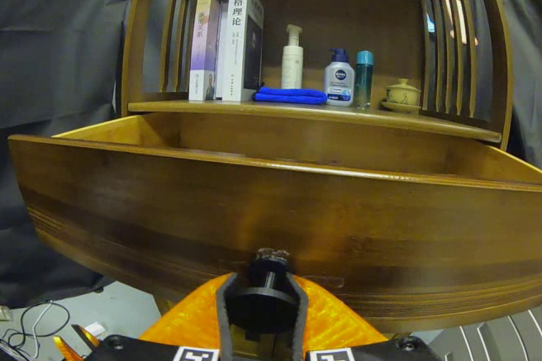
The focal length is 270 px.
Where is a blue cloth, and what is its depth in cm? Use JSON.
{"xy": [272, 95], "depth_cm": 50.3}
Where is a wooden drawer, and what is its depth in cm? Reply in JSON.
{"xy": [418, 220], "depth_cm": 13.6}
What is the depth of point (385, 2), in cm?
52.7
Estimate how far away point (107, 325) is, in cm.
70.4
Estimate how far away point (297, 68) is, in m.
0.543
